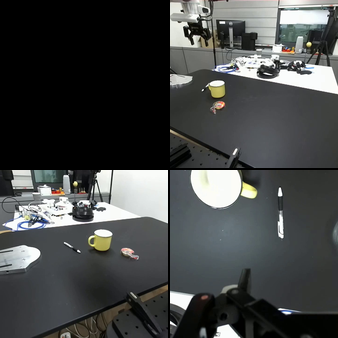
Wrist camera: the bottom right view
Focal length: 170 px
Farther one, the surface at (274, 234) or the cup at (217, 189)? surface at (274, 234)
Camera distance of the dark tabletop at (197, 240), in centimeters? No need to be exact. 48
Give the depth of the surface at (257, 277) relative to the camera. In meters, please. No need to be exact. 0.54
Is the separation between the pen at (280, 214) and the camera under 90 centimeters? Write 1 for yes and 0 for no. 1
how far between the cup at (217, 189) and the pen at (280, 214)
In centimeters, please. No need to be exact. 17
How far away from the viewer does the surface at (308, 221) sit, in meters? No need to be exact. 0.45
